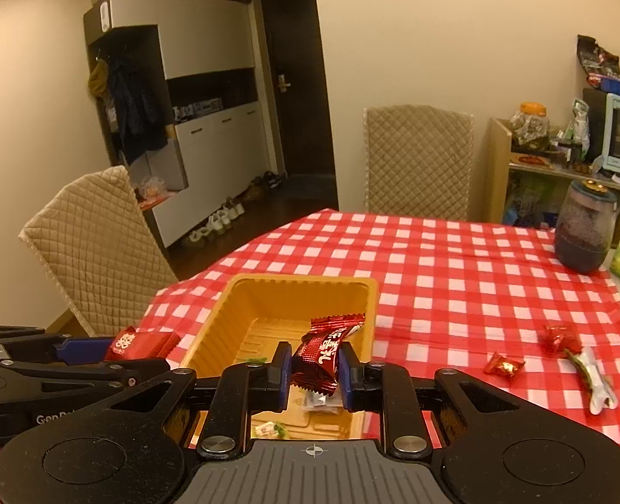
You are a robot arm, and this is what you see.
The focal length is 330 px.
Distance of pixel (222,156) from the lens, in meters? Number only.
2.63
What's the depth of pixel (559,372) in this frame, in meters? Number only.
0.31
What's the range from the camera to pixel (121,71), in meters? Number only.
1.70
Between pixel (559,372) and pixel (468,390), what's the distance, in meters? Number only.
0.39
Tell me how far it is between pixel (222,156) and pixel (250,85). Report lengths in meters. Number only.
0.89
Distance of pixel (250,85) from the lens, in meters? Number only.
2.90
By what amount is pixel (460,19) deeper than pixel (468,390), in meters? Number only.
0.92
Could you tell me how far apart pixel (460,19) and pixel (121,71) really are, in meters? Number only.
2.04
